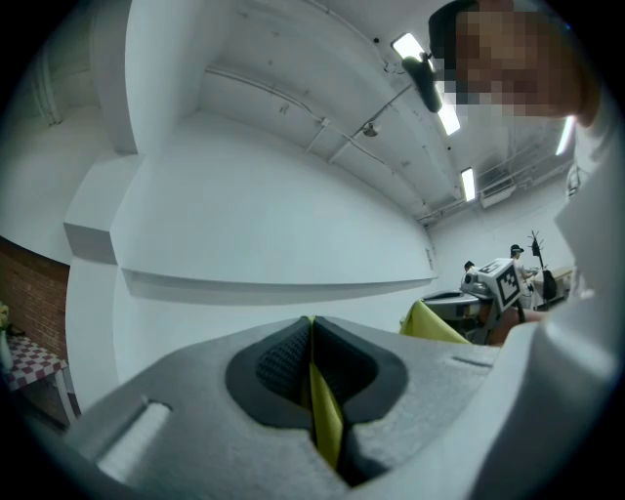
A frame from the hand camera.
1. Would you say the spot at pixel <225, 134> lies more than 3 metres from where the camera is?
no
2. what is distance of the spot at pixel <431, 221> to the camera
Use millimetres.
3295
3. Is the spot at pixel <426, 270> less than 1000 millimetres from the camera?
no
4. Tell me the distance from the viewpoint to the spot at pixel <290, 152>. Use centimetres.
142.9
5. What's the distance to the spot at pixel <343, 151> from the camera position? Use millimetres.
1675
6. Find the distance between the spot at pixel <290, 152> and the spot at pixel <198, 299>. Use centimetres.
157.9
